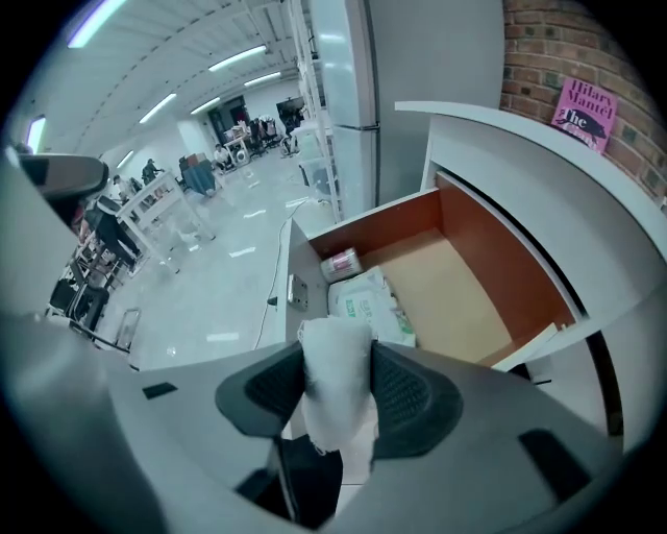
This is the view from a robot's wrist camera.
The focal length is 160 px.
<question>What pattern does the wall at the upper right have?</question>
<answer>Brown brick pattern</answer>
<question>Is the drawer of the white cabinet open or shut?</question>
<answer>The drawer is pulled open.</answer>
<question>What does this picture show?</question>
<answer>A black-fingered gripper holds a soft white item in front of a white cabinet with an open drawer, with a large bright room containing people and furniture in the background.</answer>
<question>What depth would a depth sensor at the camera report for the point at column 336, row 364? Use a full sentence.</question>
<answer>The camera sees the point at column 336, row 364 at a depth of 8.0 cm.</answer>
